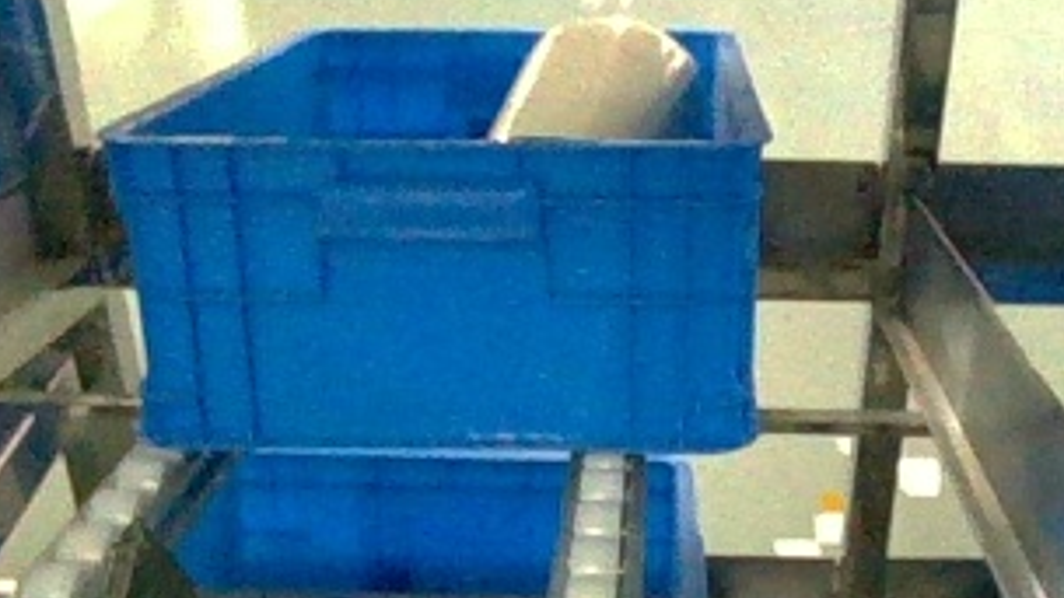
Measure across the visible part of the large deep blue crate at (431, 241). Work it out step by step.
True span ≈ 30.2 cm
Edges: (131, 241), (757, 241)
Span in pixels = 757 − 131 = 626 px
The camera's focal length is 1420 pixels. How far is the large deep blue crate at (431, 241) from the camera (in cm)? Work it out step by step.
Depth = focal length × true span ÷ span in pixels = 1420 × 30.2 ÷ 626 = 68.5 cm
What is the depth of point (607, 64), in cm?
95.5
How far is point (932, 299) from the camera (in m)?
0.973
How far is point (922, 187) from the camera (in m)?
1.066
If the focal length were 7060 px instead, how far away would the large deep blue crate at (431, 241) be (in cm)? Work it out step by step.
Depth = focal length × true span ÷ span in pixels = 7060 × 30.2 ÷ 626 = 340.6 cm
